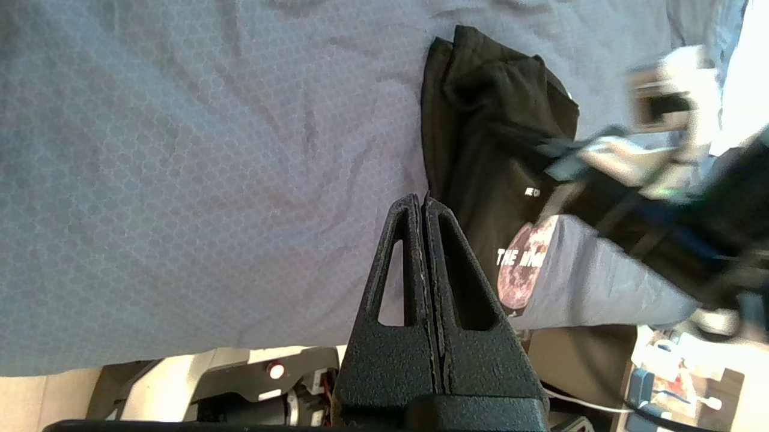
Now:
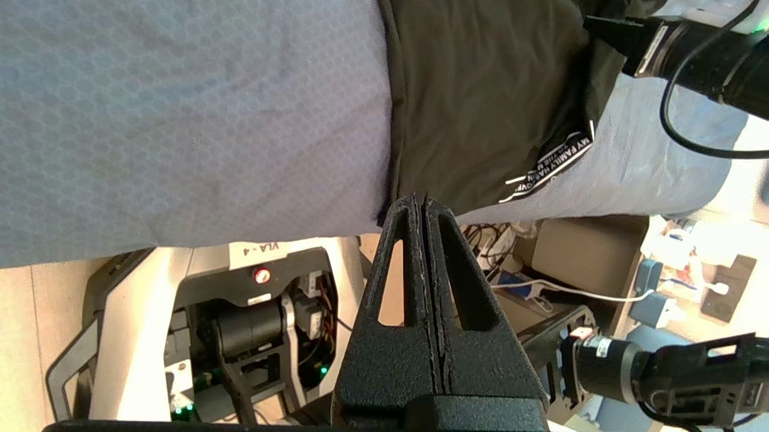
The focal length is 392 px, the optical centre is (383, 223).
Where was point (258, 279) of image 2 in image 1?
[272, 374]
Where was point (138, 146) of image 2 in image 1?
[250, 273]
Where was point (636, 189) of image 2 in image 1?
[623, 303]
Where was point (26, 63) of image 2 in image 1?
[197, 218]
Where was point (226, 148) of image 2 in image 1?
[308, 274]
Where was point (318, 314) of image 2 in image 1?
[320, 413]
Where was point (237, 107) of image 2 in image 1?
[322, 245]
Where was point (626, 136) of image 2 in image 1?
[611, 258]
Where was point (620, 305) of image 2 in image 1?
[616, 416]
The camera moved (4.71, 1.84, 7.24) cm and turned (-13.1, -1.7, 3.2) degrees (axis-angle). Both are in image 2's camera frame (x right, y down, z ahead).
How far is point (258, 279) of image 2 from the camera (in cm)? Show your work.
Match in image 1: (272, 374)
Lens distortion: small
Corrected for the turn = (272, 374) rotated by (13.1, 1.7, -3.2) degrees = (296, 282)
Parallax in x = 296 − 258 = 38 px
Pixels from centre = 296 − 383 = -87 px
Depth = (focal length × move right − pixels from centre × move ahead) / parallax = (392 × 4.71 − (-87) × 7.24) / 38 = (1846.32 − (-629.88)) / 38 = 2476.2 / 38 = 65.2 cm
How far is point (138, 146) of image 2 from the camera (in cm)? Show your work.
Match in image 1: (250, 273)
Lens distortion: small
Corrected for the turn = (250, 273) rotated by (13.1, 1.7, -3.2) degrees = (264, 190)
Parallax in x = 264 − 138 = 126 px
Pixels from centre = 264 − 383 = -119 px
Depth = (focal length × move right − pixels from centre × move ahead) / parallax = (392 × 4.71 − (-119) × 7.24) / 126 = (1846.32 − (-861.56)) / 126 = 2707.88 / 126 = 21.5 cm
